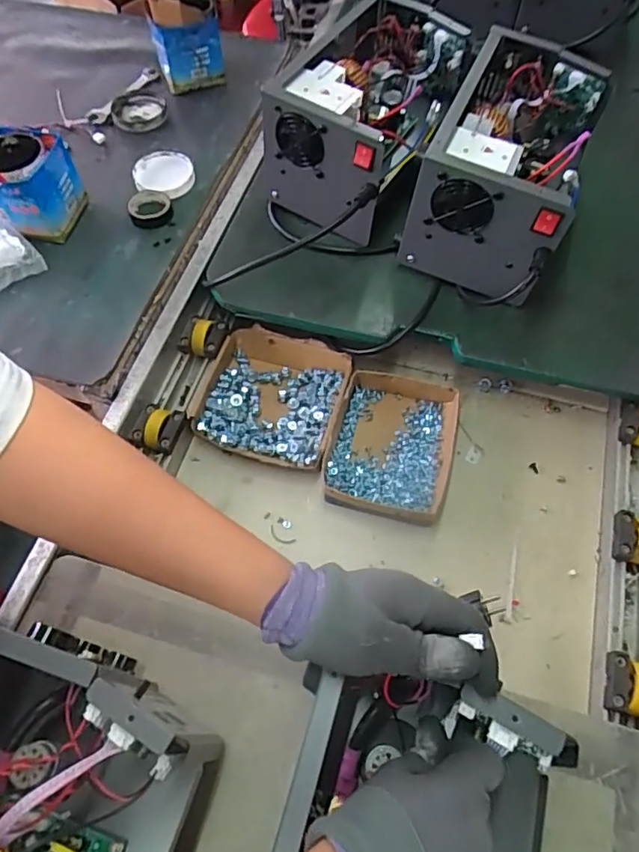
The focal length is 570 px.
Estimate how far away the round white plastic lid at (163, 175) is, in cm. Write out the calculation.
Edge pixels: (131, 175), (196, 175)
Real span ≈ 9.5 cm
Span in the image = 196 − 131 = 65 px
Depth = focal length × real span / span in the image = 570 × 9.5 / 65 = 83.3 cm
